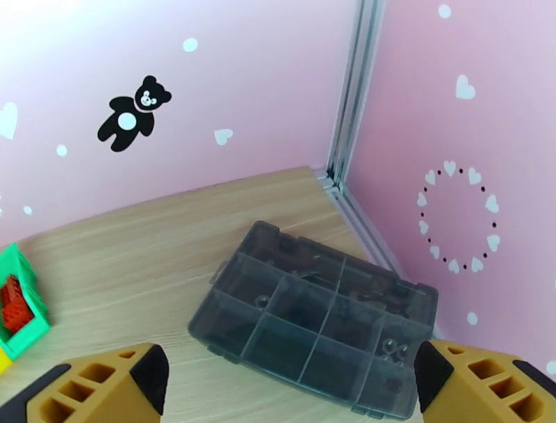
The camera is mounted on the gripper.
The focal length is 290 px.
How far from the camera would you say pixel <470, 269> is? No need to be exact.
about 37 cm
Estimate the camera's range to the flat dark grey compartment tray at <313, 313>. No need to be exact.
about 35 cm
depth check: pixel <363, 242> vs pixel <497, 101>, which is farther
pixel <363, 242>
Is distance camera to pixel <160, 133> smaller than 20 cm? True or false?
false
